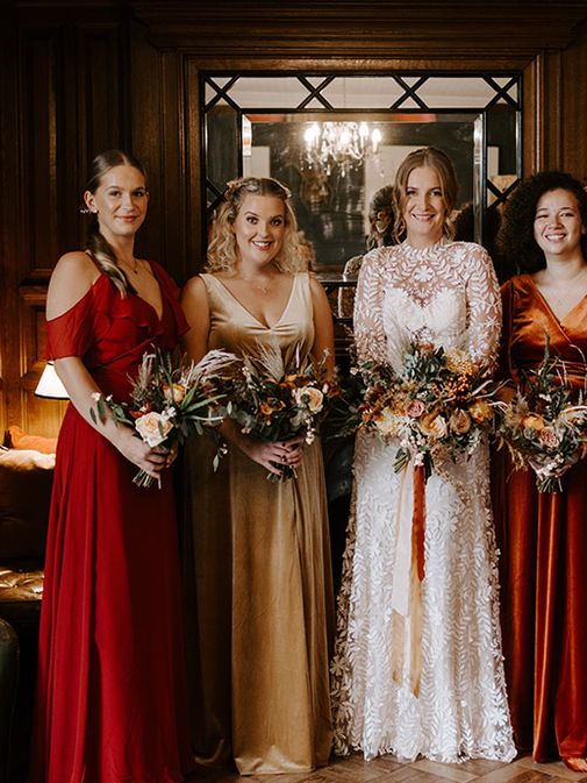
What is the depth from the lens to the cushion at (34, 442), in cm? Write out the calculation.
Opposite edges: (5, 435), (56, 449)
Actual size across the view ~ 20.8 cm
Size in pixels = sqrt((56 - 5)**2 + (449 - 435)**2) = 53 px
Focal length ~ 1170 px
Distance from the camera = focal length * actual size / size in pixels = 1170 * 20.8 / 53 = 459.2 cm
